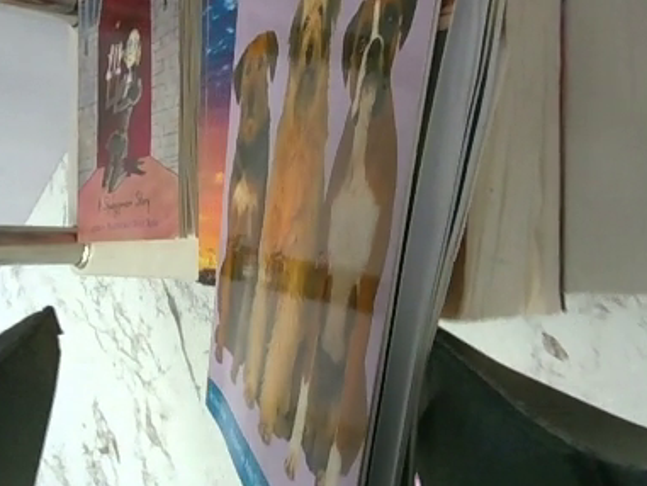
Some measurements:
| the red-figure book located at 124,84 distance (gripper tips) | 25.3 centimeters. |
